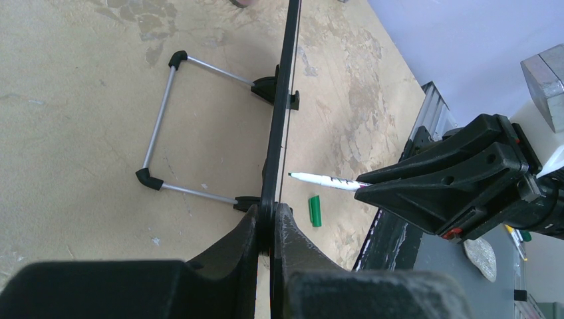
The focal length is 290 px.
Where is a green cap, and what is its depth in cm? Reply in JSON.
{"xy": [314, 201], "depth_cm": 38.7}
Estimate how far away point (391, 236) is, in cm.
47.3
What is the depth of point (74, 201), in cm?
22.9
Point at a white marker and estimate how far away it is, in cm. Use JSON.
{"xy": [326, 181], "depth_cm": 27.0}
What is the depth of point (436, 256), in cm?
54.6
